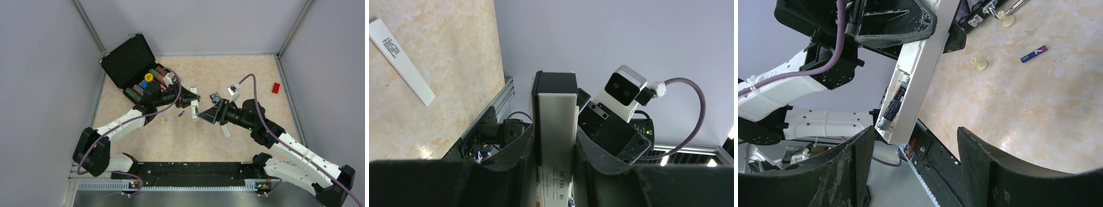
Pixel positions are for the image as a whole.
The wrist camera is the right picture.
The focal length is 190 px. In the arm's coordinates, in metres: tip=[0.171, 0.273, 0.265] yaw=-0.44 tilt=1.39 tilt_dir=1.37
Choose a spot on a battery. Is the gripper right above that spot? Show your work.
Battery: pixel (894, 105)
Where the gripper would land: (1045, 156)
Error right in the image ≈ -0.004 m
Error up in the image ≈ 0.018 m
Image right, in the arm's axes = (cos(yaw), sin(yaw)) = (cos(-0.44), sin(-0.44)) = (0.905, -0.426)
Image up, in the arm's axes = (-sin(yaw), cos(yaw)) = (0.426, 0.905)
Move = error right × image right + error up × image up = -0.004 × (0.905, -0.426) + 0.018 × (0.426, 0.905) = (0.004, 0.018) m
New position = tip + move = (0.171, 0.273) + (0.004, 0.018) = (0.175, 0.291) m
Length of the move = √(0.004² + 0.018²) = 0.018 m
Lined up (within 0.02 m)? 0.018 < 0.02, so yes
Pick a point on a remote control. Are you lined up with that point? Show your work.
Remote control: pixel (927, 47)
Where the gripper would land: (1045, 156)
Error right in the image ≈ 0.033 m, ignoring height (the point only appears left of the landing spot because of the viewpoint)
Error up in the image ≈ 0.053 m
Image right, in the arm's axes = (cos(yaw), sin(yaw)) = (cos(-0.44), sin(-0.44)) = (0.905, -0.426)
Image up, in the arm's axes = (-sin(yaw), cos(yaw)) = (0.426, 0.905)
Move = error right × image right + error up × image up = 0.033 × (0.905, -0.426) + 0.053 × (0.426, 0.905) = (0.052, 0.034) m
New position = tip + move = (0.171, 0.273) + (0.052, 0.034) = (0.223, 0.307) m
Length of the move = √(0.052² + 0.034²) = 0.062 m
Lined up (within 0.02 m)? 0.062 ≥ 0.02, so no
